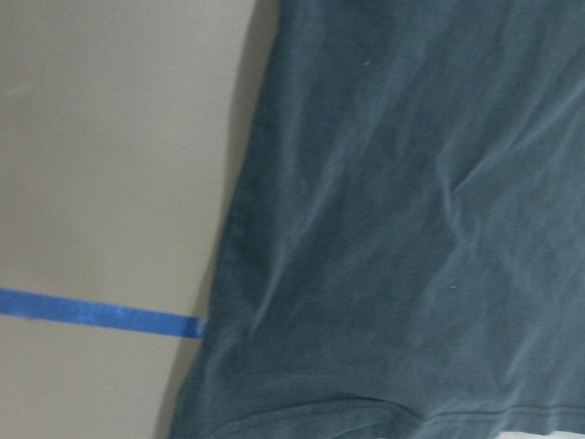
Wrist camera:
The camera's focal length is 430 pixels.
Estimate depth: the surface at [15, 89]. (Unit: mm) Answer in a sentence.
The distance between the lens and the surface at [15, 89] is 152 mm.
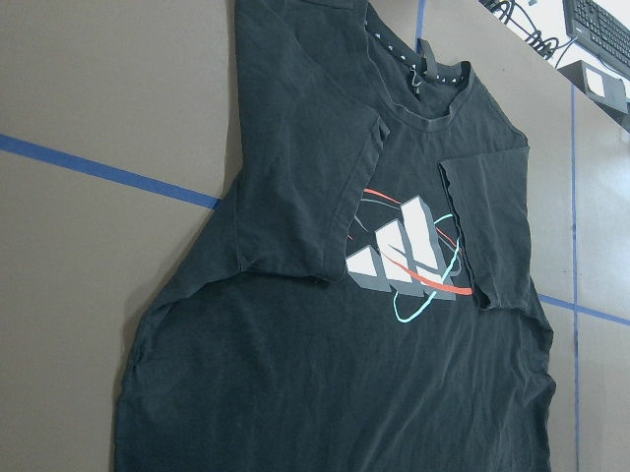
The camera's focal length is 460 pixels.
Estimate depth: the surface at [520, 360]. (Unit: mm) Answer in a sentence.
The distance between the lens and the surface at [520, 360] is 599 mm.
